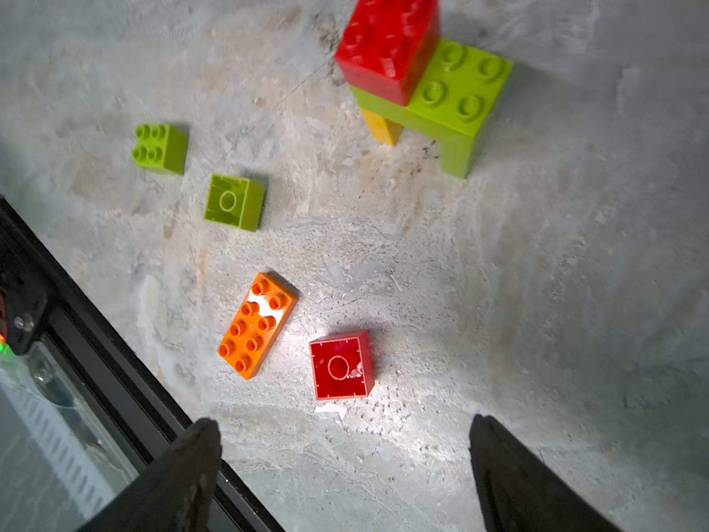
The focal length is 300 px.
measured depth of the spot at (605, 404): 16.0 centimeters
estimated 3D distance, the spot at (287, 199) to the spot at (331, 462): 16.7 centimeters
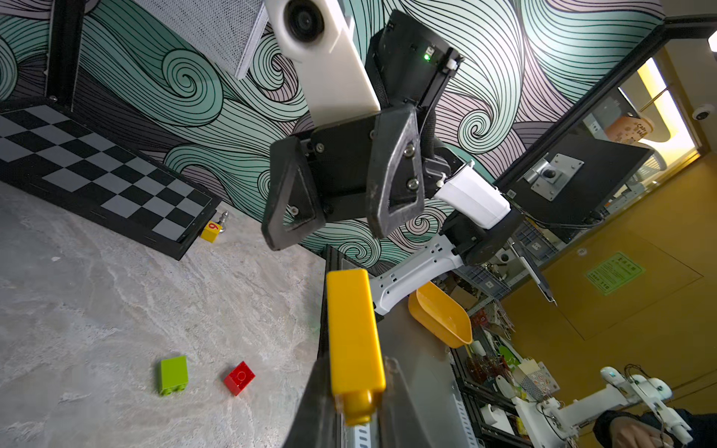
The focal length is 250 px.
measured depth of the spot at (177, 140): 64.8 centimeters
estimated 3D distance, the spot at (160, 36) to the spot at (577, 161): 102.3 centimeters
